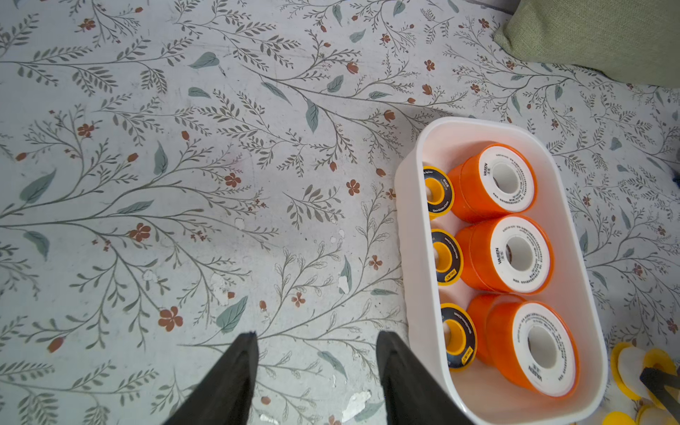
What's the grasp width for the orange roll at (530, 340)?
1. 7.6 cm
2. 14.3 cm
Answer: 1. 7.6 cm
